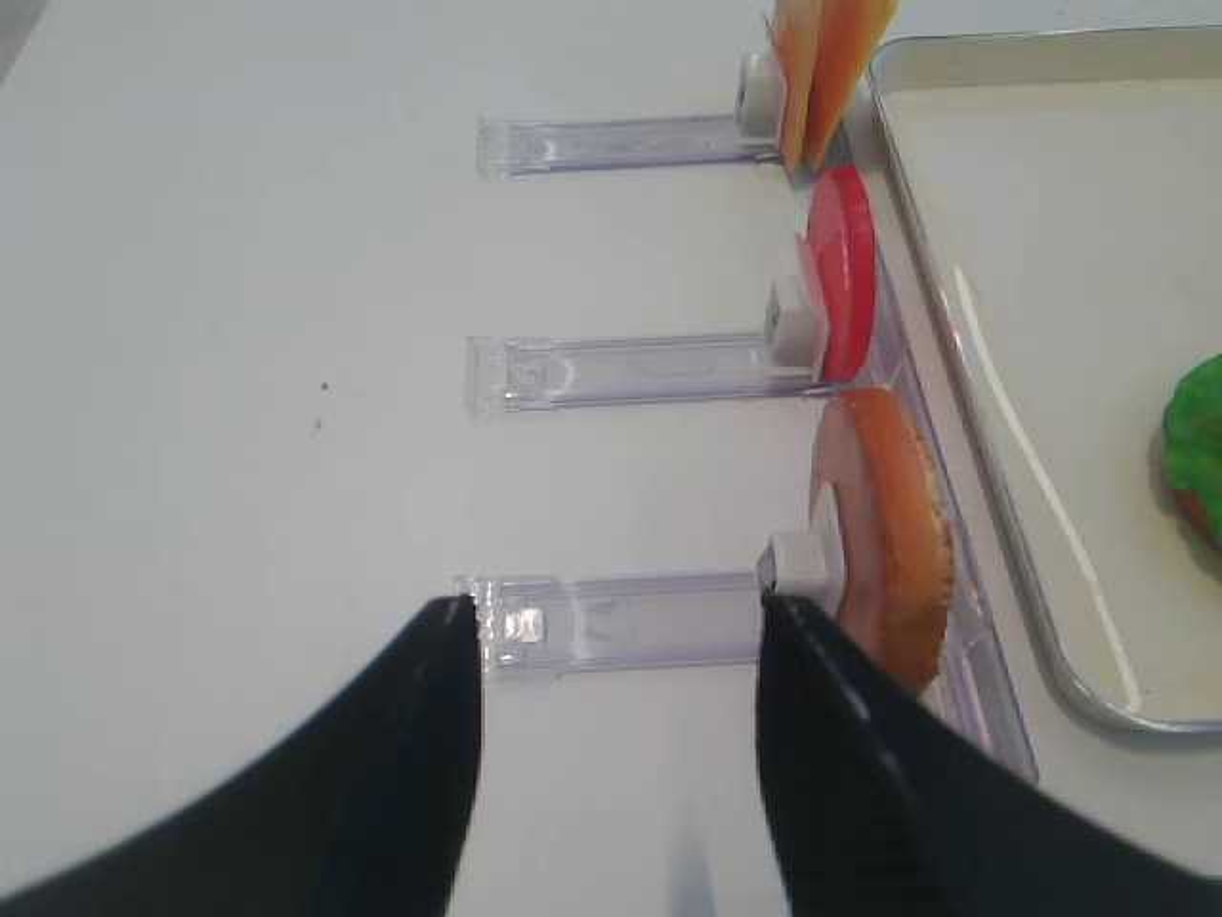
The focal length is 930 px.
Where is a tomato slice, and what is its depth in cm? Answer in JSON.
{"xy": [837, 230], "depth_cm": 34.6}
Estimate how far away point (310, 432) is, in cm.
38.5
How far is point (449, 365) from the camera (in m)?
0.404
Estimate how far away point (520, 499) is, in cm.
36.4
